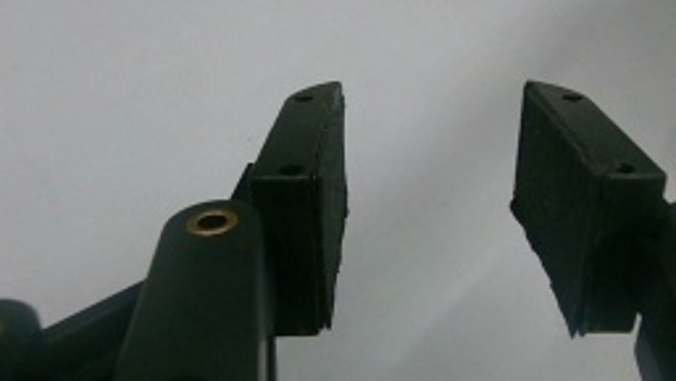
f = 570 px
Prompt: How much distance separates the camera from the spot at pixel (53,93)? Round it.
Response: around 19 cm

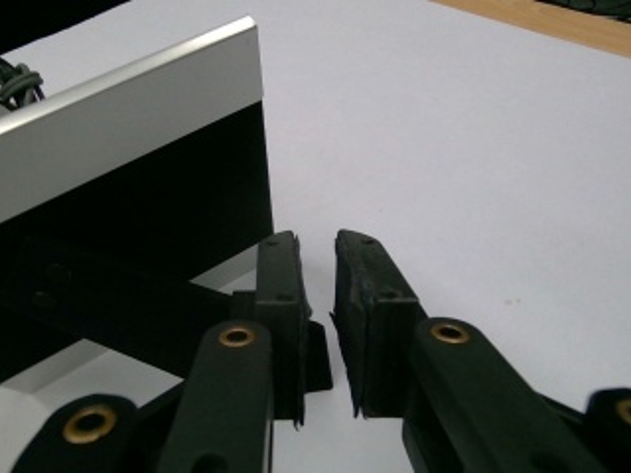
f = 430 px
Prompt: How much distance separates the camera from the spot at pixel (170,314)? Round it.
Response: around 14 cm

